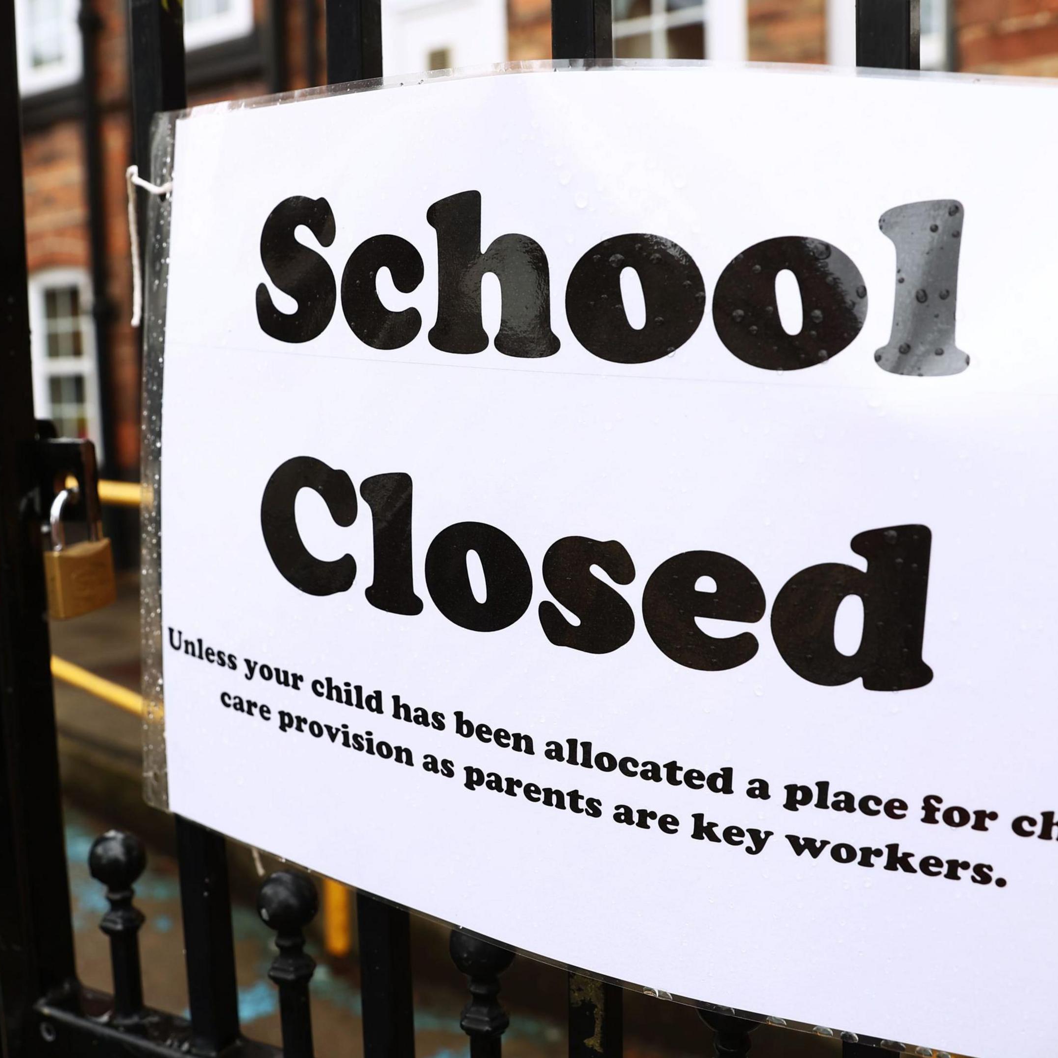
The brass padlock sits 64.2cm from the camera.
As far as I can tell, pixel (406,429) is 52.0cm from the camera.
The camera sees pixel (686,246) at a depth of 46.2cm.
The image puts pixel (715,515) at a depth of 46.4cm.
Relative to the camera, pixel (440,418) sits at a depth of 51.1cm.
